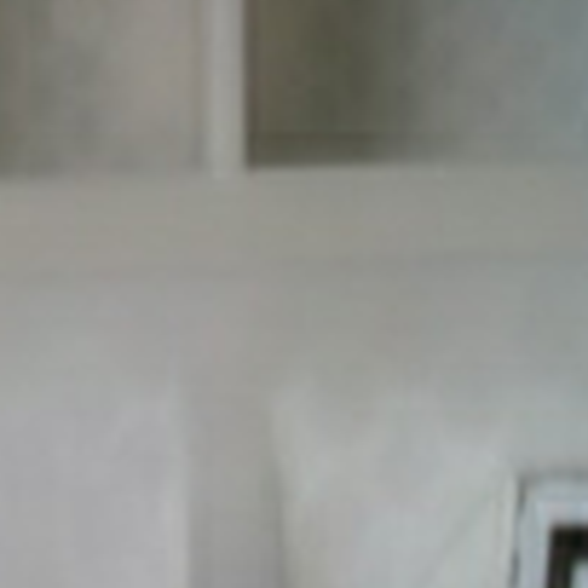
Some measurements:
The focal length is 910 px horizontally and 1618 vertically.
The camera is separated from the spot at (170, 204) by 3.3 inches.
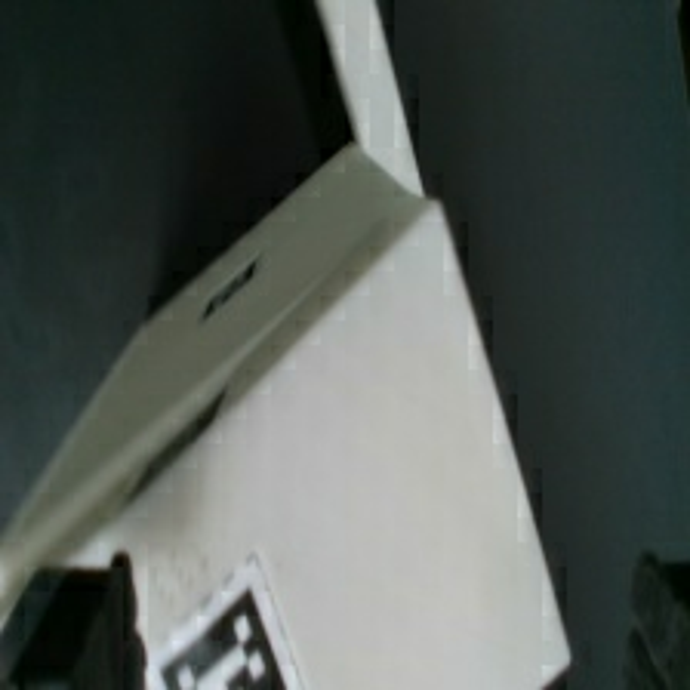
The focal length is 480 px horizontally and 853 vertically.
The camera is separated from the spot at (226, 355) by 4.7 inches.
